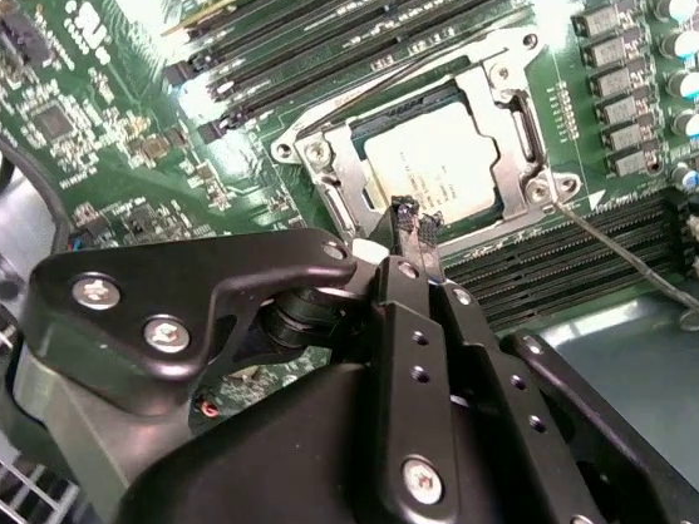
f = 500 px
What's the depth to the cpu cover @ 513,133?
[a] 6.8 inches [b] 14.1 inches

[a] 6.8 inches

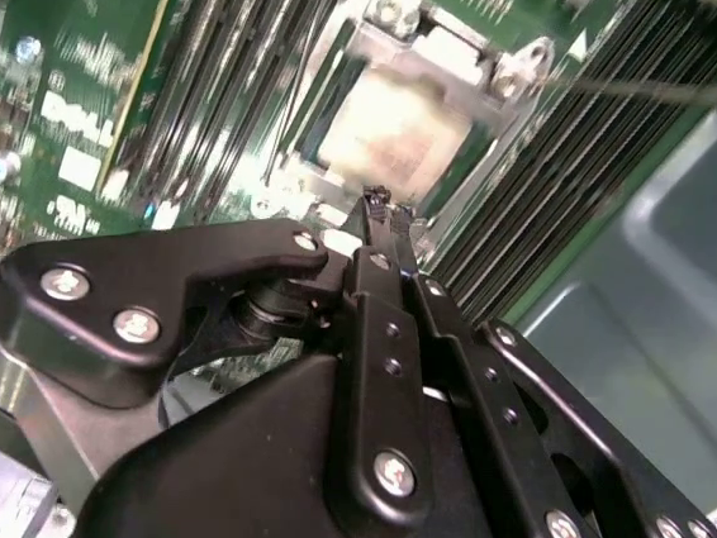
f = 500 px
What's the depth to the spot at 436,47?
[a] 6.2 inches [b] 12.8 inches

[a] 6.2 inches

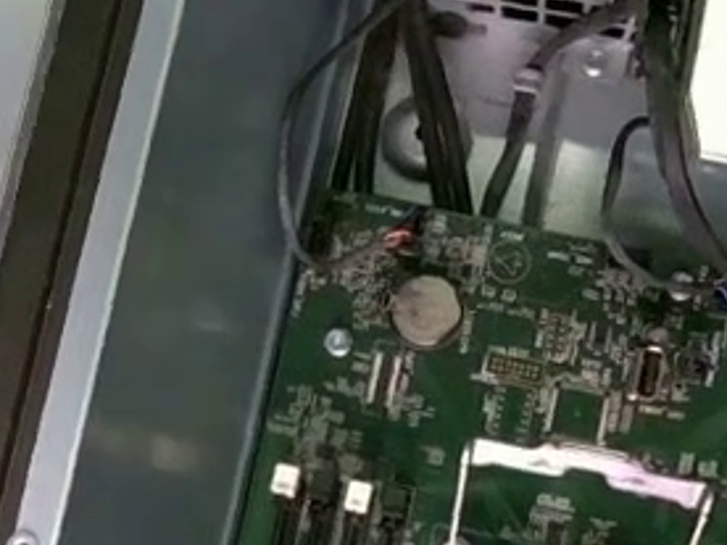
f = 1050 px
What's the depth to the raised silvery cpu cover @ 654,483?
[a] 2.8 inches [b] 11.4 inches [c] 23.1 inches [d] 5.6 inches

[b] 11.4 inches

